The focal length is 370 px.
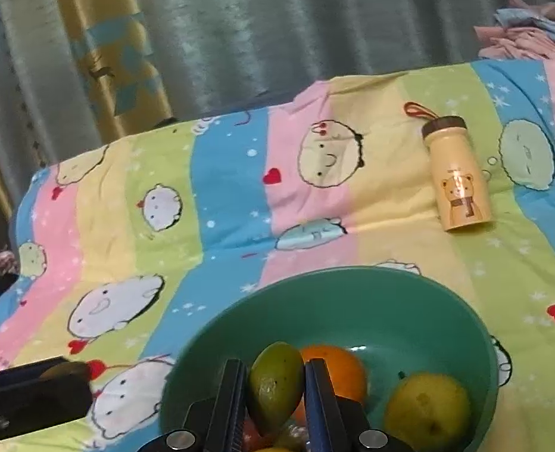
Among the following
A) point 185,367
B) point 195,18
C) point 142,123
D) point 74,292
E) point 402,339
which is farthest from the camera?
point 142,123

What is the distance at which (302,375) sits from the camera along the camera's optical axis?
0.113 metres

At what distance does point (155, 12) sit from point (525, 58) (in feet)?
2.875

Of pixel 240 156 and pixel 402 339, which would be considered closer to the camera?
pixel 402 339

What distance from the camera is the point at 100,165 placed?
61.8cm

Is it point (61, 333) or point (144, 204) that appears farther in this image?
point (144, 204)

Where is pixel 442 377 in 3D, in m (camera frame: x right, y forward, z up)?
(0.100, 0.191, -0.088)

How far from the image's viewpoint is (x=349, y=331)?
28.5 centimetres

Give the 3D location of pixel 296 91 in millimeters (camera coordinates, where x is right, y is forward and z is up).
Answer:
(32, 577, 222)

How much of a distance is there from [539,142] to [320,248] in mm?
374

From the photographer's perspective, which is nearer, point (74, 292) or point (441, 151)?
point (441, 151)

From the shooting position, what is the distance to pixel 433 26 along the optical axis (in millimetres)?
834

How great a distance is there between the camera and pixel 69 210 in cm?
61.2

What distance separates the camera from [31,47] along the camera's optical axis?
33.43 inches

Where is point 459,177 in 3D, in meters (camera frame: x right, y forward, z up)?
(0.217, 0.402, 0.063)

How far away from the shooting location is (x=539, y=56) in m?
0.441

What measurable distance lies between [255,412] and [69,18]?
46.32 inches

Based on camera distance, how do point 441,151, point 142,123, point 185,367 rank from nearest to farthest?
1. point 185,367
2. point 441,151
3. point 142,123

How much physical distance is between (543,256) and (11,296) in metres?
0.868

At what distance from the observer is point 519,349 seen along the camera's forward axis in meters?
0.240

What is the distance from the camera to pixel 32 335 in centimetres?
46.9

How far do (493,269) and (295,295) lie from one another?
22.3cm

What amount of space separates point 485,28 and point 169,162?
2.120 feet
